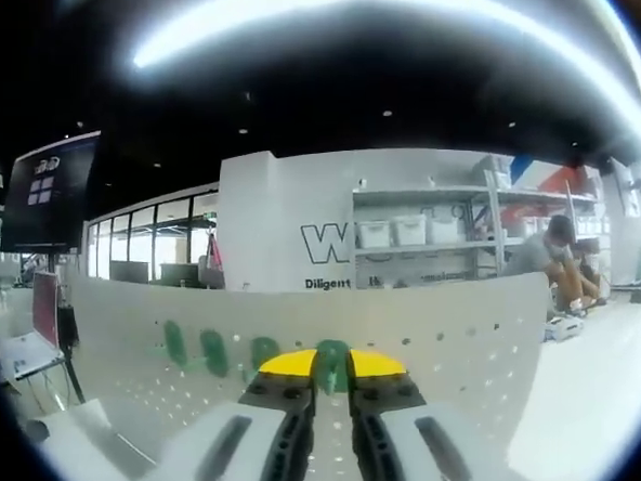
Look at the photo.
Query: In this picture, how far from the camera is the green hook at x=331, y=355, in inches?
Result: 5.8 inches
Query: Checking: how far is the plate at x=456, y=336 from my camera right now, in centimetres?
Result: 13.5 centimetres
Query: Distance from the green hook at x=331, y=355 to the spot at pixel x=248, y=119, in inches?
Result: 103.4 inches
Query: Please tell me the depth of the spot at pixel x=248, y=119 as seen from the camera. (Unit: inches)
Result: 86.7 inches
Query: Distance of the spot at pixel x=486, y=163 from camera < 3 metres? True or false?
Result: true
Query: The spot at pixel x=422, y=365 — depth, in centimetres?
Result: 13.7 centimetres
